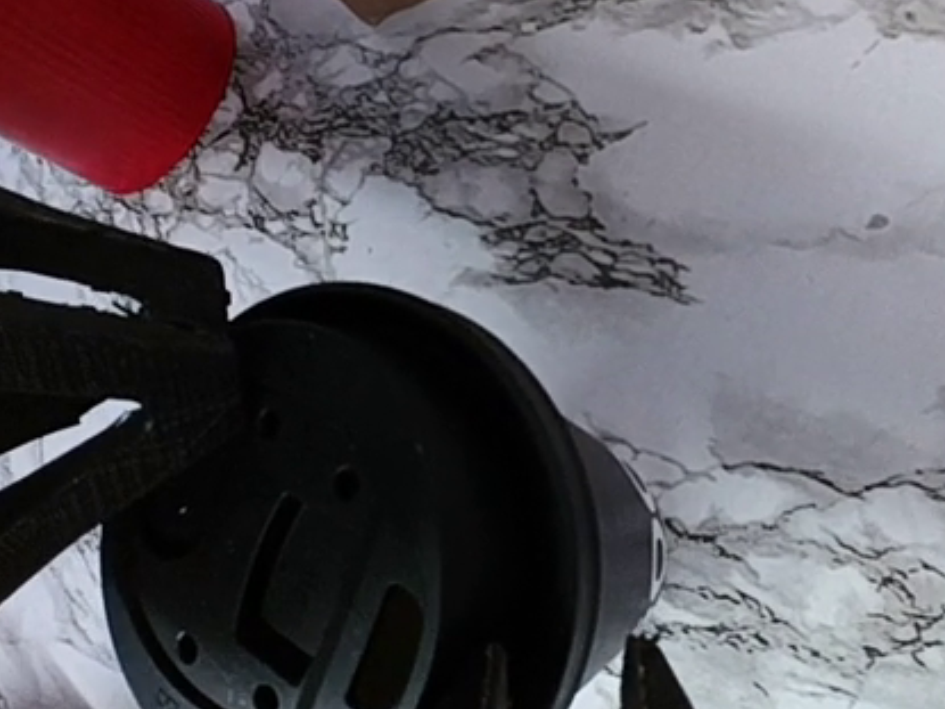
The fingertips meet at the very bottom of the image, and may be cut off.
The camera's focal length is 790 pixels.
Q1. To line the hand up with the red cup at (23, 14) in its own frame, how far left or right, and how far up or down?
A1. 192 millimetres to the left, 75 millimetres up

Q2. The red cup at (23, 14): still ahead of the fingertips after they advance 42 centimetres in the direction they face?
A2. No

